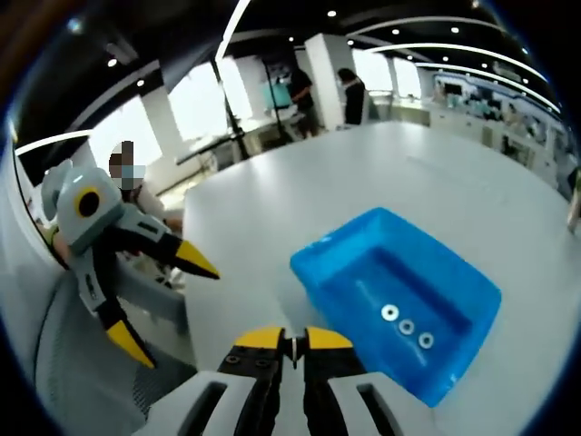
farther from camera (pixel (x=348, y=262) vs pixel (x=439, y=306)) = Pixel (x=348, y=262).
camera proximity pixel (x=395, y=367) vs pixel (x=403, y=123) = Pixel (x=395, y=367).
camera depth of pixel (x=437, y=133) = 616 millimetres.
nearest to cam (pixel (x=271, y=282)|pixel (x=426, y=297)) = Pixel (x=426, y=297).
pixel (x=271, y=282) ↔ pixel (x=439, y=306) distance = 195 millimetres.
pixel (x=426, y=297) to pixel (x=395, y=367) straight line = 80 millimetres.
